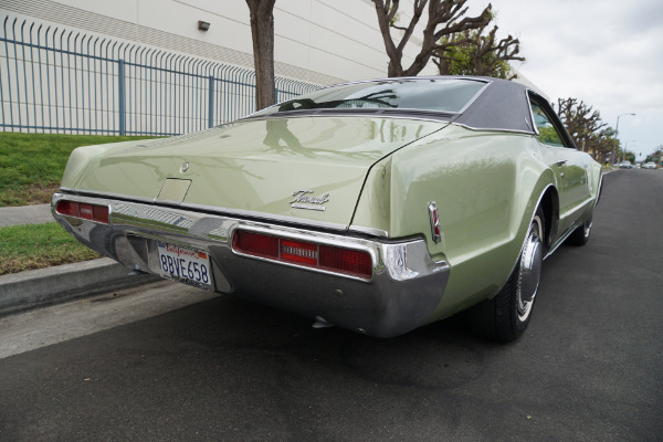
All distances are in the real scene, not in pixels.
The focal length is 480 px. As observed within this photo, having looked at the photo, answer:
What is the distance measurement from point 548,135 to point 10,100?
9127 mm

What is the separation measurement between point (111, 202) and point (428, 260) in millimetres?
1451

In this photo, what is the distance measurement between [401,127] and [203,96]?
36.2 feet

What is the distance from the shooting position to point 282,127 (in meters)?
2.40

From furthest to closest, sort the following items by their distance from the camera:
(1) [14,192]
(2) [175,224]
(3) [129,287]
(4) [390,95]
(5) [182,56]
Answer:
1. (5) [182,56]
2. (1) [14,192]
3. (3) [129,287]
4. (4) [390,95]
5. (2) [175,224]

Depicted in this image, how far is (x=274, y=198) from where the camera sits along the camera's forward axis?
69.2 inches

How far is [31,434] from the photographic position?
1701 millimetres

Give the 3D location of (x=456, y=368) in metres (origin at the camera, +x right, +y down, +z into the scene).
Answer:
(0.60, 0.70, 2.31)

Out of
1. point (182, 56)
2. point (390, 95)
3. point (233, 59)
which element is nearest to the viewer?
point (390, 95)

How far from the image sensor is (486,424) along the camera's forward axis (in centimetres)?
186

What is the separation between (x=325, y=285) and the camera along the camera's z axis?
166 centimetres

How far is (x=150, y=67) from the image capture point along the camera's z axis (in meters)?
10.8

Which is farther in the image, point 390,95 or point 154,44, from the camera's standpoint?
point 154,44

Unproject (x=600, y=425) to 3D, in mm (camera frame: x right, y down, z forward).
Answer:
(1048, 798, 1881)

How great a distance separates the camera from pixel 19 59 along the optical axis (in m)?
9.17

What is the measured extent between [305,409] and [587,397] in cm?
122

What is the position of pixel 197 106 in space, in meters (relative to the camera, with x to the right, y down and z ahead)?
(-3.39, -2.89, 12.20)

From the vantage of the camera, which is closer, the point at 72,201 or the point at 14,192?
the point at 72,201

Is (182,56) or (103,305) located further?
(182,56)

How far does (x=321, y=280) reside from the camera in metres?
1.66

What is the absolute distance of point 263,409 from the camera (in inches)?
74.9

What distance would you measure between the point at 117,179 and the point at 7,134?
286 inches

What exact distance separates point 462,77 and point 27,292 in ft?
9.63
